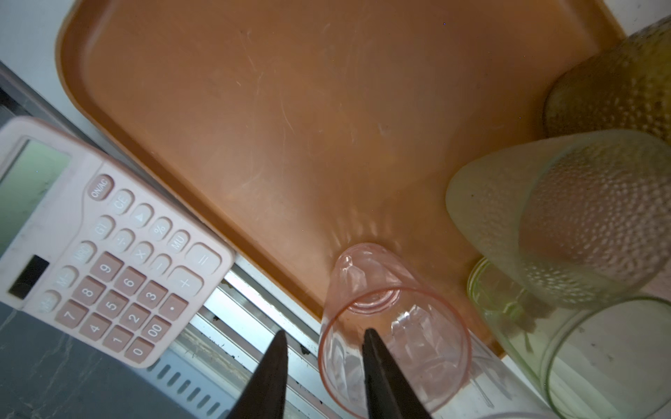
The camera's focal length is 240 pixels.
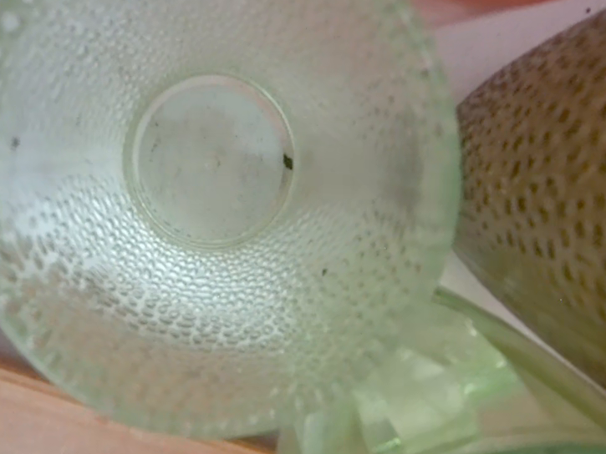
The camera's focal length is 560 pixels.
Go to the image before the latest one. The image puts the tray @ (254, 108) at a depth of 164 mm.
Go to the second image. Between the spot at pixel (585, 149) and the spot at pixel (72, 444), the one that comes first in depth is the spot at pixel (585, 149).
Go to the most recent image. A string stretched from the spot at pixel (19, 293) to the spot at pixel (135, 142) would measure 77 mm.
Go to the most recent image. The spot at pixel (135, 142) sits 150 mm from the camera.
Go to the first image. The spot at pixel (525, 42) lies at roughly 157 mm from the camera.
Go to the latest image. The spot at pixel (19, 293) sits 80 mm from the camera.
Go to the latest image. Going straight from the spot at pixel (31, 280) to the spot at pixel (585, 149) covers 83 mm.
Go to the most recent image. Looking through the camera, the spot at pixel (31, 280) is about 84 mm away.
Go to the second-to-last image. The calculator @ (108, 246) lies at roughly 162 mm from the camera.
